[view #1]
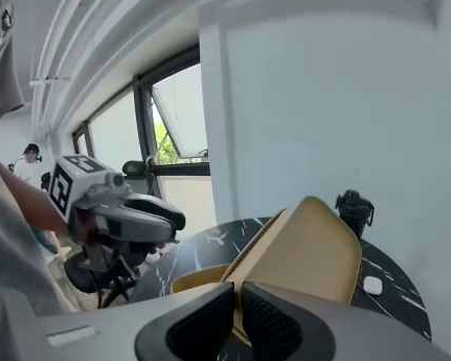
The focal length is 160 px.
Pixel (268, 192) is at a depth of 2.4 ft.
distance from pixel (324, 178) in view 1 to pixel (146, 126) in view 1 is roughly 5.1 ft
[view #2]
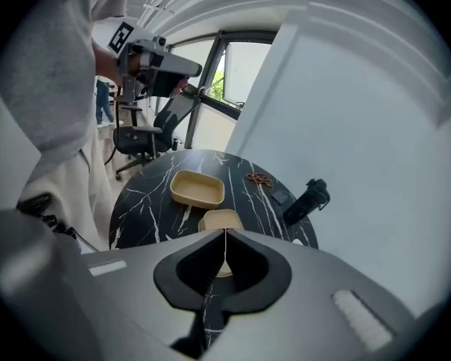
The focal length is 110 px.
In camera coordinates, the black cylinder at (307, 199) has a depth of 1.2 ft.
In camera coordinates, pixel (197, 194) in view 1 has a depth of 4.5 ft.
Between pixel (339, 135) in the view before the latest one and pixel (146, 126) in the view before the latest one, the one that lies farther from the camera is pixel (146, 126) in the view before the latest one.
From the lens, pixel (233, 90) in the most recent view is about 4.0 ft away.
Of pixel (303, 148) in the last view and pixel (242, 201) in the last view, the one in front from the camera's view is pixel (242, 201) in the last view.
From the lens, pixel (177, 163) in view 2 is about 1.5 ft away.
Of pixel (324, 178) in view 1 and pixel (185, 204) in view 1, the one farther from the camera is pixel (185, 204) in view 1.
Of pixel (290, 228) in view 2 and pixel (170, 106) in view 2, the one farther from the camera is pixel (170, 106) in view 2.
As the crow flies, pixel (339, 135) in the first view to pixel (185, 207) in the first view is 4.5 ft.
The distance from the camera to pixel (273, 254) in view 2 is 0.2 ft.
